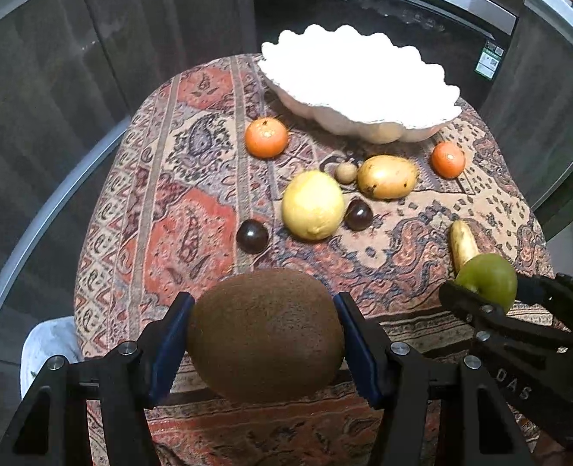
Which is nearest the camera out of pixel (62, 279) and pixel (179, 274)?

Pixel (179, 274) is closer to the camera.

Depth to pixel (390, 63), please.

Estimated at 36.4 centimeters.

Find the depth of pixel (218, 266).

Approximately 22.8 centimeters.

Quick one: depth of pixel (215, 453)?

It's 14.9 centimeters away.

Relative to the camera, is pixel (291, 37) nearer than pixel (292, 185)? (Y/N)

N

How far does pixel (179, 274) sit from pixel (390, 63)?

Around 45.1 centimeters, point to point.

Give an estimate of the distance between pixel (215, 453) and pixel (218, 266).

About 16.3 centimeters apart.

